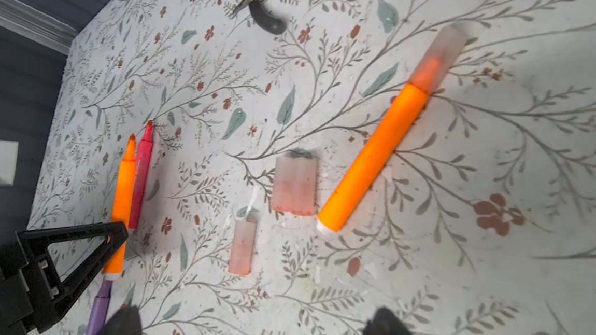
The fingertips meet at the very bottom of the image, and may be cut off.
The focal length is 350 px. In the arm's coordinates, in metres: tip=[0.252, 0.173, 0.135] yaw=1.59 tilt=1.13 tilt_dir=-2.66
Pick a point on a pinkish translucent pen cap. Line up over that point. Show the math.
Pinkish translucent pen cap: pixel (295, 180)
Going straight down, the gripper lands at: (419, 322)
Error right in the image ≈ -0.059 m
Error up in the image ≈ 0.081 m
Image right, in the arm's axes = (cos(yaw), sin(yaw)) = (cos(1.59), sin(1.59)) = (-0.019, 1.000)
Image up, in the arm's axes = (-sin(yaw), cos(yaw)) = (-1.000, -0.019)
Move = error right × image right + error up × image up = -0.059 × (-0.019, 1.000) + 0.081 × (-1.000, -0.019) = (-0.080, -0.061) m
Goal = tip + move = (0.252, 0.173) + (-0.080, -0.061) = (0.172, 0.112) m
Length of the move = √((-0.080)² + (-0.061)²) = 0.101 m
Lined up before the move (within 0.02 m)? 0.101 ≥ 0.02, so no
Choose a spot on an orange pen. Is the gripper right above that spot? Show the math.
Orange pen: pixel (450, 41)
Going straight down, the gripper lands at: (419, 322)
Error right in the image ≈ 0.052 m
Error up in the image ≈ 0.131 m
Image right, in the arm's axes = (cos(yaw), sin(yaw)) = (cos(1.59), sin(1.59)) = (-0.019, 1.000)
Image up, in the arm's axes = (-sin(yaw), cos(yaw)) = (-1.000, -0.019)
Move = error right × image right + error up × image up = 0.052 × (-0.019, 1.000) + 0.131 × (-1.000, -0.019) = (-0.132, 0.050) m
Goal = tip + move = (0.252, 0.173) + (-0.132, 0.050) = (0.120, 0.223) m
Length of the move = √((-0.132)² + 0.050²) = 0.141 m
Lined up (within 0.02 m)? 0.141 ≥ 0.02, so no
